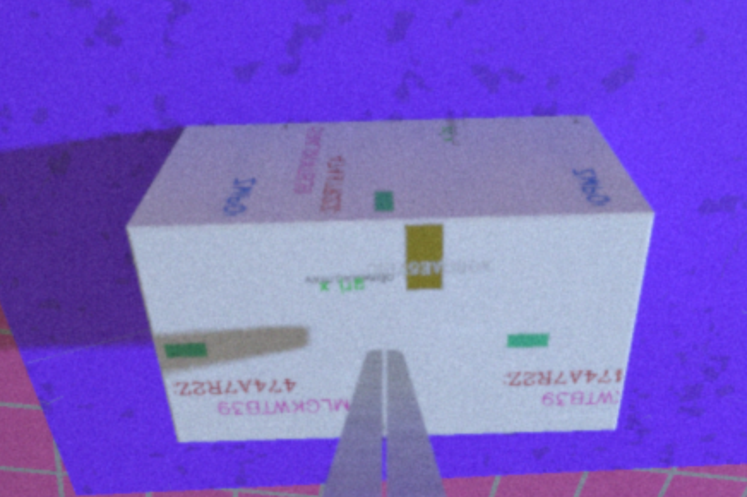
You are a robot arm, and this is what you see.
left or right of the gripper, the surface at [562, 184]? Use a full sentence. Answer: Aligning the TCP with the surface at [562, 184] requires a shift to the right.
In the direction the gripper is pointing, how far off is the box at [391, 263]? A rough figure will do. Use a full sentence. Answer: Looking down the gripper's axis, the fingertips are behind the box at [391, 263] by 1 cm.
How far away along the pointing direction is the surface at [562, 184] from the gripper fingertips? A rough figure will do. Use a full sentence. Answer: Ignoring sideways offset, the surface at [562, 184] is ahead of the fingertips along the tool axis by 3 cm.
